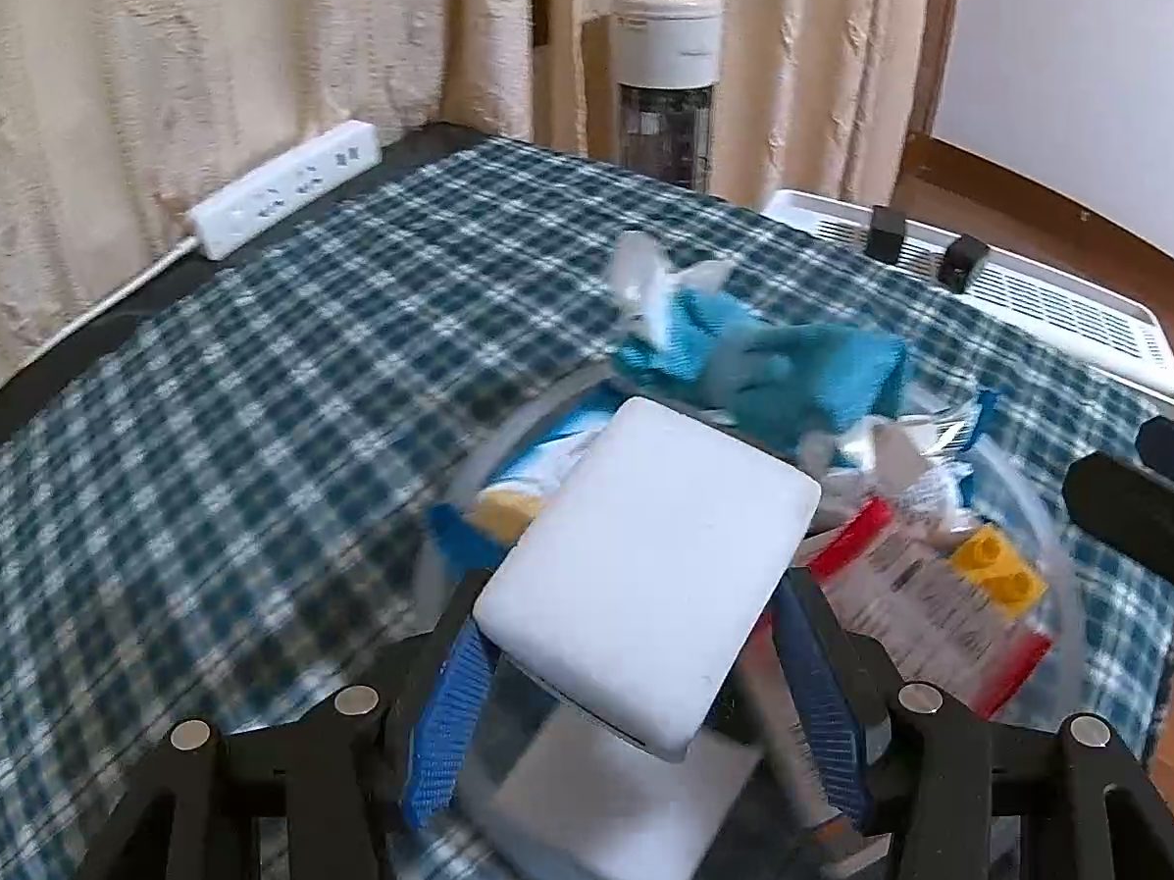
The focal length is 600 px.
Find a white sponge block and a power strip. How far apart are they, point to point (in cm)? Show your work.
White sponge block: at (630, 595), depth: about 10.1 cm
Power strip: at (286, 183), depth: about 41.6 cm
Difference across the image: about 37.7 cm
Depth difference = 41.6 - 10.1 = 31.5 cm
Distance = sqrt(difference across the image^2 + depth difference^2) = sqrt(37.7^2 + 31.5^2) = 49.1 cm
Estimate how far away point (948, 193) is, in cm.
225.3
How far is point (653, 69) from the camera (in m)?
0.547
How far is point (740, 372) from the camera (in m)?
0.187
